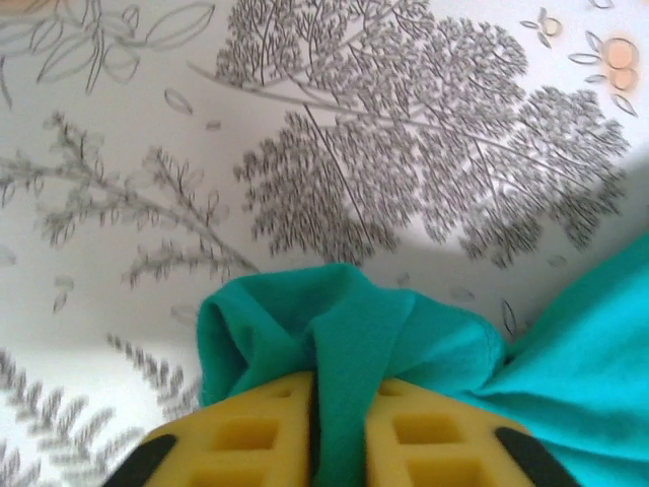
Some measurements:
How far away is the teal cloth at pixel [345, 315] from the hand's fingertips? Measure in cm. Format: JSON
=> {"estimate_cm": 1.9}
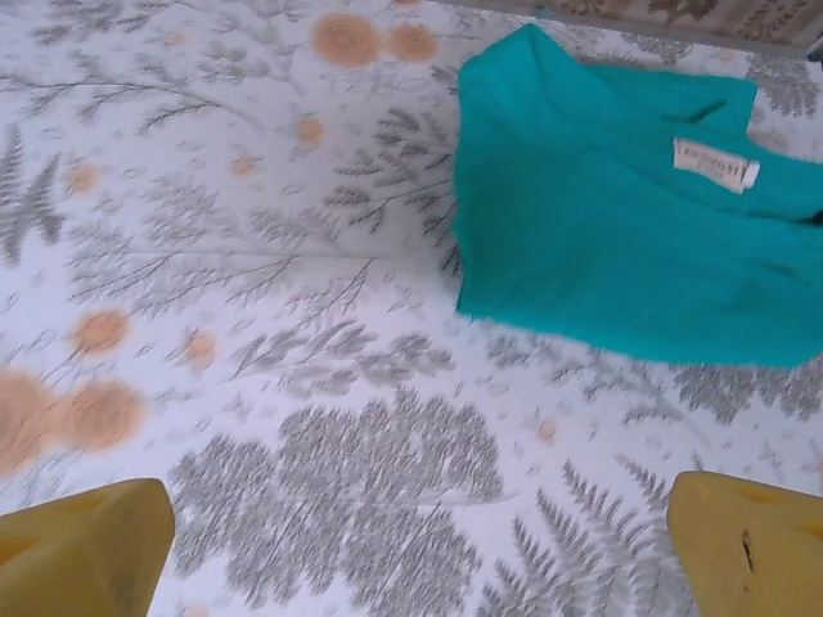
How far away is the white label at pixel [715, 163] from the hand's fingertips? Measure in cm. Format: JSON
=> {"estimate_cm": 22.6}
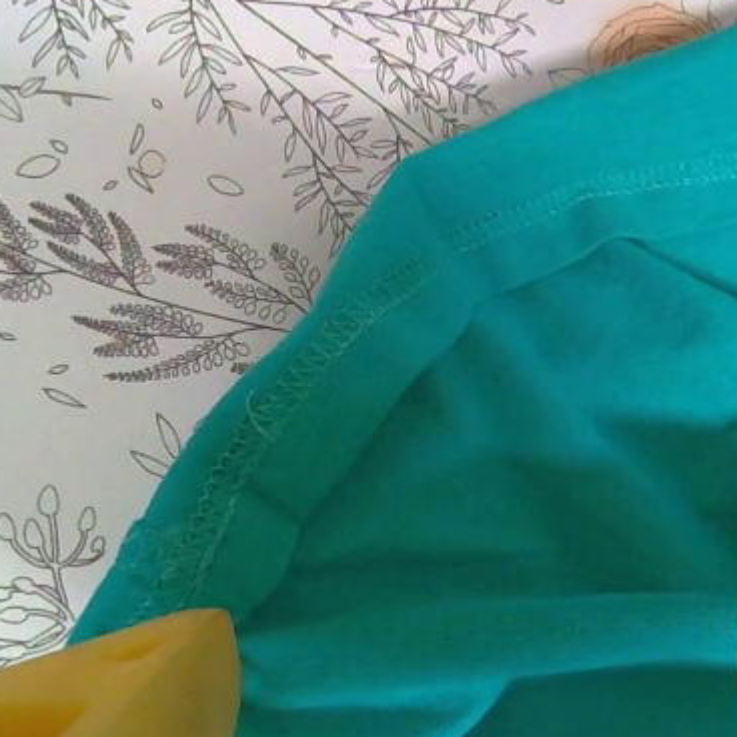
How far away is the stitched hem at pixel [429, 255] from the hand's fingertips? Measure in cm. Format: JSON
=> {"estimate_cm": 8.6}
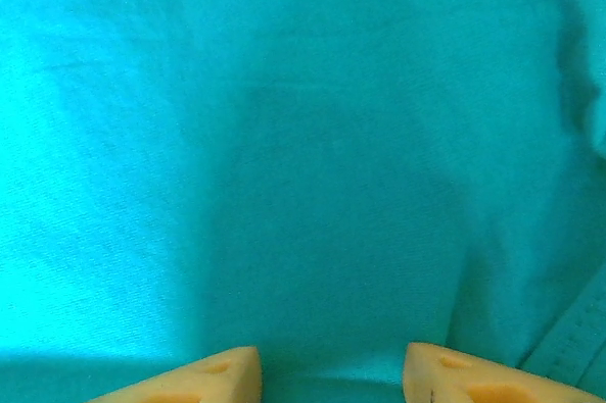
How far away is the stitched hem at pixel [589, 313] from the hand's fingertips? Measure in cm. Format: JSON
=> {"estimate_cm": 5.9}
